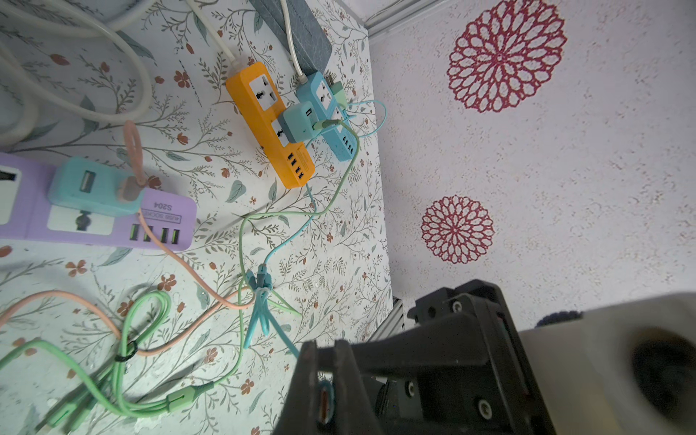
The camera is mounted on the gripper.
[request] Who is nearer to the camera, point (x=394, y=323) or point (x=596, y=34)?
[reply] Point (x=596, y=34)
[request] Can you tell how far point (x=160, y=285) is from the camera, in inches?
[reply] Roughly 9.3 inches
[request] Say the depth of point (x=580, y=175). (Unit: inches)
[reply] Roughly 19.1 inches
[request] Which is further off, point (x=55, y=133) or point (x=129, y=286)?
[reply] Point (x=129, y=286)
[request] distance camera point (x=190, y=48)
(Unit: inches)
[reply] Roughly 10.4 inches
